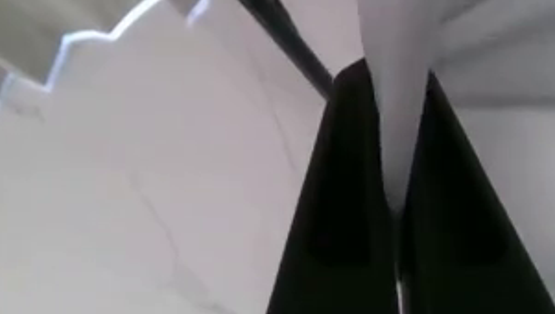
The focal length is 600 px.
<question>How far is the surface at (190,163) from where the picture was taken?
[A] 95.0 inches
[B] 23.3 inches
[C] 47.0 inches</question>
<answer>[C] 47.0 inches</answer>
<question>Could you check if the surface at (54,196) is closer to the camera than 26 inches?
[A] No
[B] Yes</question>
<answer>[A] No</answer>
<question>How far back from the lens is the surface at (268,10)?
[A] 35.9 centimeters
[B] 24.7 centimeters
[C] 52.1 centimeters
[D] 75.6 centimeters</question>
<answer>[C] 52.1 centimeters</answer>
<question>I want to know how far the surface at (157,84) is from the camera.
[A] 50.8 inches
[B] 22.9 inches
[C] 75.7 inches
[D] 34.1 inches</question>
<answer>[A] 50.8 inches</answer>
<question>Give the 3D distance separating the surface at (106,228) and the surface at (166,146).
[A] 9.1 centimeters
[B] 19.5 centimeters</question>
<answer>[B] 19.5 centimeters</answer>
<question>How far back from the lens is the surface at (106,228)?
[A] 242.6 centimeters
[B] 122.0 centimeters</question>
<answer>[B] 122.0 centimeters</answer>
